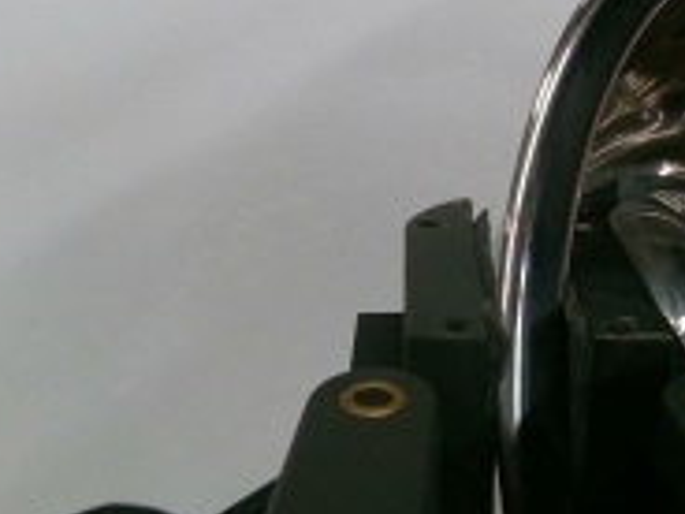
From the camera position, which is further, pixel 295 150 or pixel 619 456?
pixel 295 150

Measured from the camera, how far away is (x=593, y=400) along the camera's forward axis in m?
0.077

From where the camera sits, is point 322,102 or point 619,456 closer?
point 619,456

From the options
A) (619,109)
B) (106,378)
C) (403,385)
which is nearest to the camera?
(403,385)

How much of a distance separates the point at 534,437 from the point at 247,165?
0.153m

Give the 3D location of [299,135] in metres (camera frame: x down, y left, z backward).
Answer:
(-0.033, 0.011, -0.224)

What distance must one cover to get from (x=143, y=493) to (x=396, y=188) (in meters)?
0.097

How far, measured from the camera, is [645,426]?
0.077 m

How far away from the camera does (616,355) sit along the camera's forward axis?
0.076 m

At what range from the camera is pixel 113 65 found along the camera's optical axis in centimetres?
23.2

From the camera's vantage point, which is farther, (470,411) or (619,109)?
(619,109)

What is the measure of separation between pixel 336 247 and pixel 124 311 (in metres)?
0.054

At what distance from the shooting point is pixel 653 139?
0.517 feet

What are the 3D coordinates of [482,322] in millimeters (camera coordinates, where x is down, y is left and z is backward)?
(7, -14, -82)

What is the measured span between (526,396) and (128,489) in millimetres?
132

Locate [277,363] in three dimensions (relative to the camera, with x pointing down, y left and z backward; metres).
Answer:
(0.026, 0.015, -0.200)

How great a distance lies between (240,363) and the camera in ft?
0.657

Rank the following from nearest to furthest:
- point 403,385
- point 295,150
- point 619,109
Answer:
1. point 403,385
2. point 619,109
3. point 295,150

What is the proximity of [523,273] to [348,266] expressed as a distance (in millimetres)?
127

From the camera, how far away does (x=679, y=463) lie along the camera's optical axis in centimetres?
6.6

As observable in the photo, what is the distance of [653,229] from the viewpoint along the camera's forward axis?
162mm

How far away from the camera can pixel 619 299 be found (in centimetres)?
8.3
